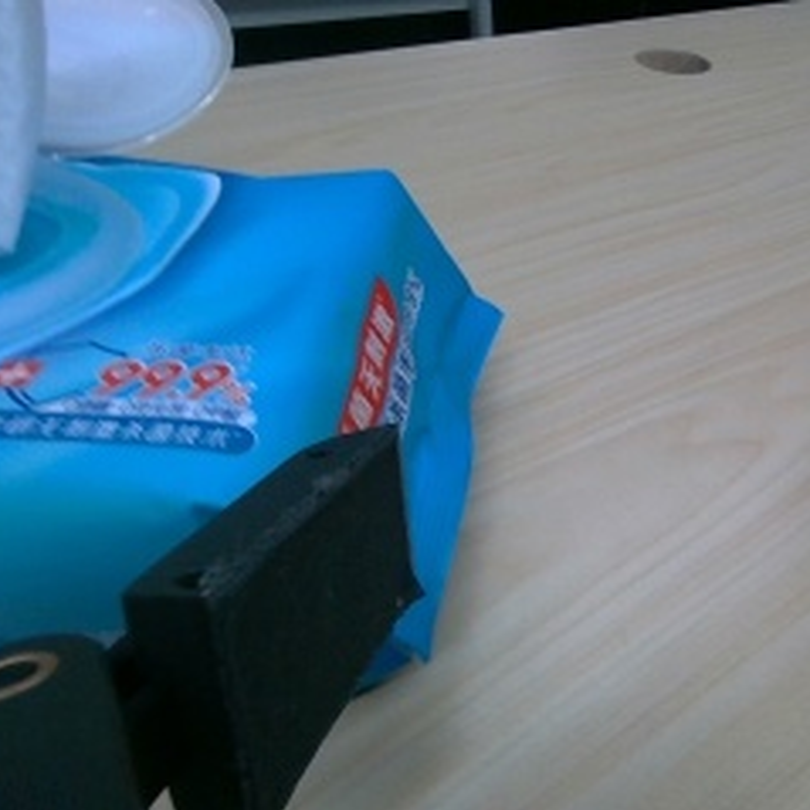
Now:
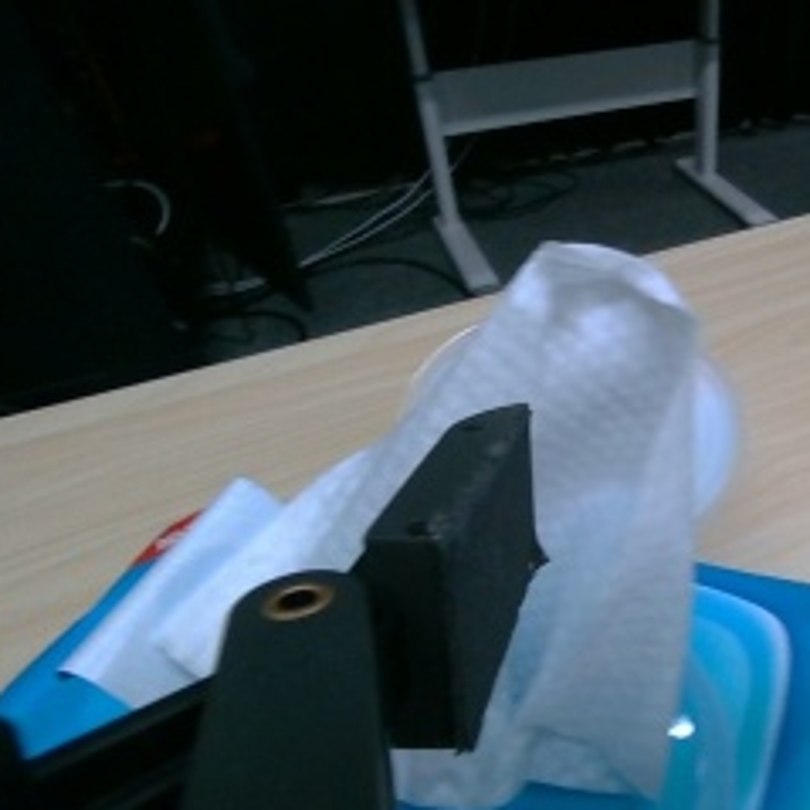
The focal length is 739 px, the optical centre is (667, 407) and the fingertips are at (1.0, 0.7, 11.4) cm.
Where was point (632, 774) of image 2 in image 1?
out of view
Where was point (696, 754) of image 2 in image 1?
[87, 241]
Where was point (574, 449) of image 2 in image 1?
out of view
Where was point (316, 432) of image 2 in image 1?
out of view
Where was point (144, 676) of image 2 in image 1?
out of view
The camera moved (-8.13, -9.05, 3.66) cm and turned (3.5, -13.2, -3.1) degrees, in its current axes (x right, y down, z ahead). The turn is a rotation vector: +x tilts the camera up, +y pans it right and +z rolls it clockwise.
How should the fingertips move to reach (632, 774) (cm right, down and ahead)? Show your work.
Match in image 1: out of view, so can't triangulate
Depth ≈ 12.3 cm
Right of the camera = (x − centre x) × depth ÷ focal length = (632 − 667) × 12.3 ÷ 739 = -0.6 cm
Down from the camera = (y − centre y) × depth ÷ focal length = (774 − 407) × 12.3 ÷ 739 = 6.1 cm
Offset = (right, down, depth) − fingertips = (-0.6, 6.1, 12.3) − (1.0, 0.7, 11.4) = (-1.6, 5.4, 0.9) cm
Between the fingers? no
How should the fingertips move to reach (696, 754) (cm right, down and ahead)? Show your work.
Match in image 1: (87, 241)
Lens distortion: small
Corrected for the turn = (87, 241) rotated by (-3.5, 13.2, 3.1) degrees = (335, 284)
Parallax in y = 284 − 754 = -470 px
Pixels from centre = 284 − 407 = -123 px
Depth = (focal length × move down − pixels from centre × move ahead) ÷ parallax = (739 × (-9.05) − (-123) × 3.66) ÷ (-470) = (-6687.95 − (-450.18)) ÷ (-470) = -6237.77 ÷ (-470) = 13.3 cm
Right of the camera = (x − centre x) × depth ÷ focal length = (696 − 667) × 13.3 ÷ 739 = 0.5 cm
Down from the camera = (y − centre y) × depth ÷ focal length = (754 − 407) × 13.3 ÷ 739 = 6.2 cm
Offset = (right, down, depth) − fingertips = (0.5, 6.2, 13.3) − (1.0, 0.7, 11.4) = (-0.5, 5.5, 1.9) cm
Between the fingers? no
